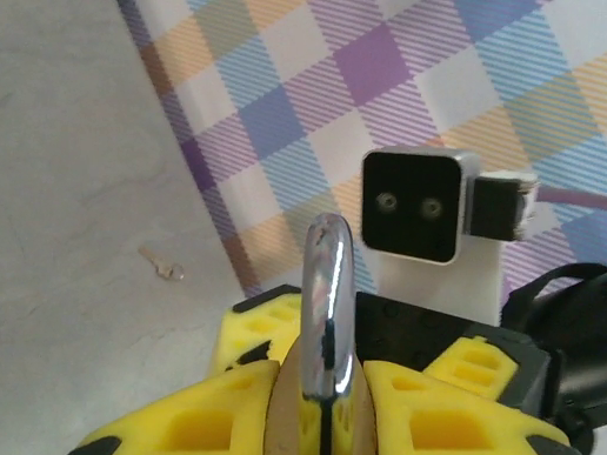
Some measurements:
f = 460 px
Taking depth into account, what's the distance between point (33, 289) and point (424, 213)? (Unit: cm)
36.9 cm

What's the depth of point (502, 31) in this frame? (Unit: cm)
58.0 cm

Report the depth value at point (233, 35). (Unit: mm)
717 mm

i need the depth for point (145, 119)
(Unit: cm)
64.3 cm

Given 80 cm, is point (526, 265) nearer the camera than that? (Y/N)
Y

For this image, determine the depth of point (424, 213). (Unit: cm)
17.1 cm

